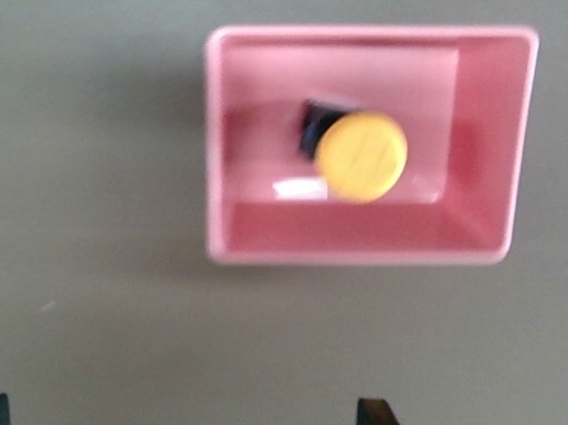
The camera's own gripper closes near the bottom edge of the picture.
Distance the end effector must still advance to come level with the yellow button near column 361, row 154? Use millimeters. Approximately 103 mm
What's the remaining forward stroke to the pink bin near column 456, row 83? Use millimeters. Approximately 176 mm
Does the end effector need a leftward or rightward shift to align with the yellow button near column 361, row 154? Right
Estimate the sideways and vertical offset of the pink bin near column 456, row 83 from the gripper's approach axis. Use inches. Right: 5.5 in and up: 4.1 in
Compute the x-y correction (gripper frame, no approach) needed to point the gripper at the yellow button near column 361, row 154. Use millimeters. Right: 71 mm and up: 68 mm
